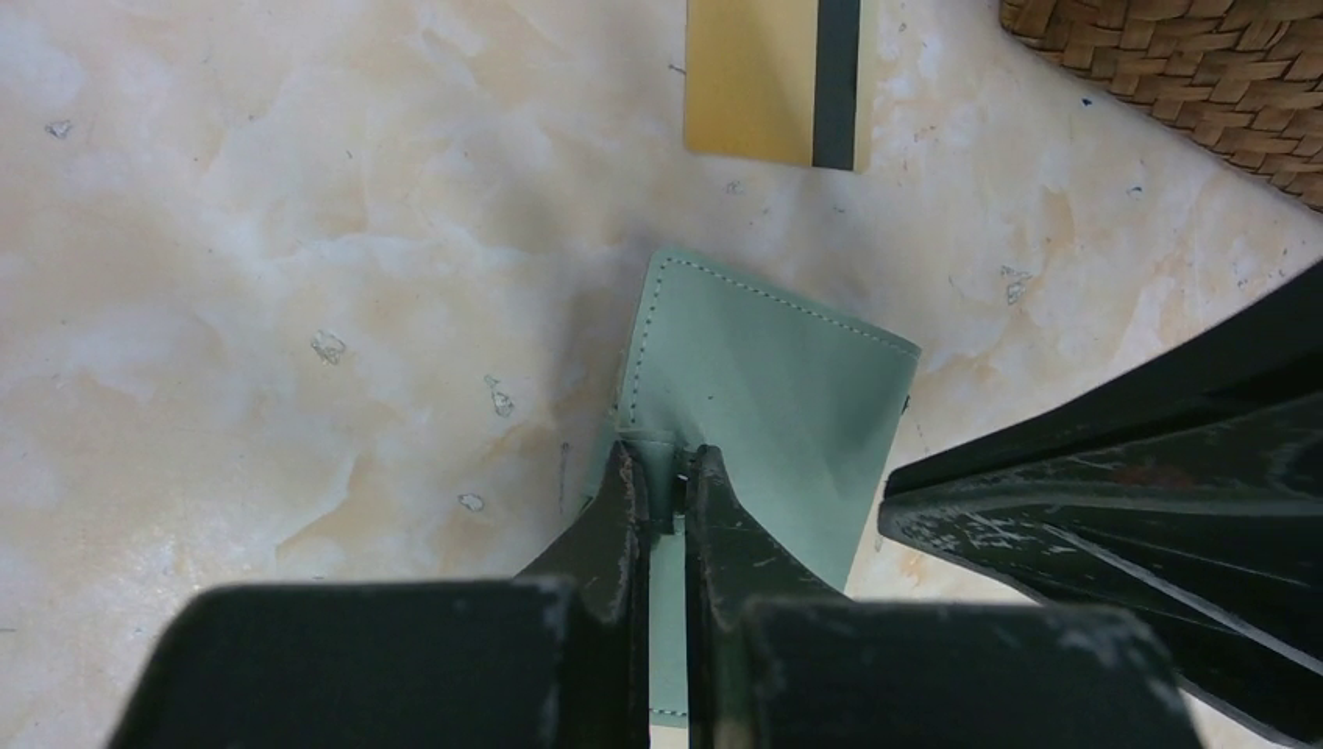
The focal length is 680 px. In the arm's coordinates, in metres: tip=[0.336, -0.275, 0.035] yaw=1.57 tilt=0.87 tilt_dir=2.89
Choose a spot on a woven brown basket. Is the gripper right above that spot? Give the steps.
Woven brown basket: pixel (1209, 61)
Going straight down, the gripper lands at: (645, 446)
Offset right in the picture ≈ 0.145 m
Offset up in the picture ≈ 0.101 m
Picture right, in the arm's axes = (cos(yaw), sin(yaw)) = (cos(1.57), sin(1.57)) = (0.001, 1.000)
Picture up, in the arm's axes = (-sin(yaw), cos(yaw)) = (-1.000, 0.001)
Move = offset right × picture right + offset up × picture up = 0.145 × (0.001, 1.000) + 0.101 × (-1.000, 0.001) = (-0.101, 0.145) m
New position = tip + move = (0.336, -0.275) + (-0.101, 0.145) = (0.235, -0.130) m
Length of the move = √((-0.101)² + 0.145²) = 0.177 m
Lined up (within 0.02 m)? 0.177 ≥ 0.02, so no
